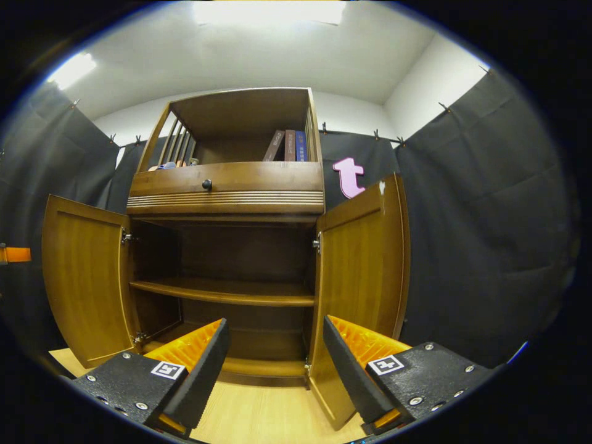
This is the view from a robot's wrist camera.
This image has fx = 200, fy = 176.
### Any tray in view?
no

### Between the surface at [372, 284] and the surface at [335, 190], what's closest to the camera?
the surface at [372, 284]

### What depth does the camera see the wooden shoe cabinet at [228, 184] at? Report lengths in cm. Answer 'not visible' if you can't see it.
about 50.0 centimeters

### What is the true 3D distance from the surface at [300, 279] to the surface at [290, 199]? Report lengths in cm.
about 49.0 centimeters

